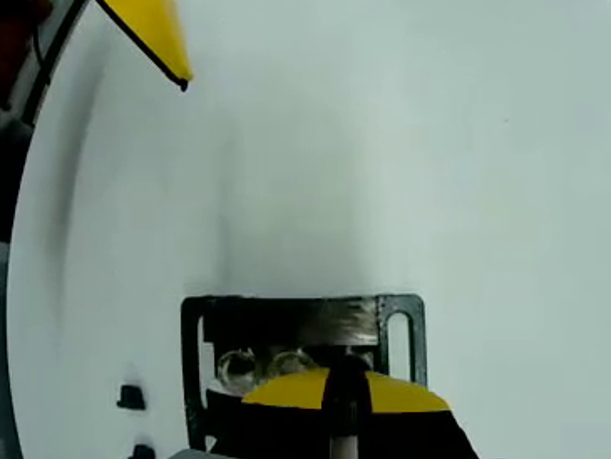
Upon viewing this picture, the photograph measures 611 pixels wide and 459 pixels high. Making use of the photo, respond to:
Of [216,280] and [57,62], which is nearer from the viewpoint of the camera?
[216,280]

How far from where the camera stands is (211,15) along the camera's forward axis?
249 mm

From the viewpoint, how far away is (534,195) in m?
0.194

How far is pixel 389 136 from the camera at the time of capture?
21.1cm

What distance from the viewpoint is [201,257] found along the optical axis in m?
0.206

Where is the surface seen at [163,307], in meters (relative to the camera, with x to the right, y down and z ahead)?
(-0.087, 0.048, 0.202)

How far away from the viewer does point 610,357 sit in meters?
0.165

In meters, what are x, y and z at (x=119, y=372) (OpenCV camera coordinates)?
(-0.121, 0.094, 0.195)

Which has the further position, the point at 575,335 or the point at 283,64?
the point at 283,64

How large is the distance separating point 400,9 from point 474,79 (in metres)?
0.084

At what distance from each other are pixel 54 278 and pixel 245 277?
15.1 centimetres

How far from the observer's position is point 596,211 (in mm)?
186

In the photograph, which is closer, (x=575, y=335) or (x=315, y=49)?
(x=575, y=335)

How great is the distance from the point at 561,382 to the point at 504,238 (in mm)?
105

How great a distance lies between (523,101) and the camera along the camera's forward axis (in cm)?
20.8

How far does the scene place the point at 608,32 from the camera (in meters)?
0.215

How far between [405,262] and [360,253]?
2.6 cm

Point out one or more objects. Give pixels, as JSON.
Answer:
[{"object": "dark vise", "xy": [198, 330]}]
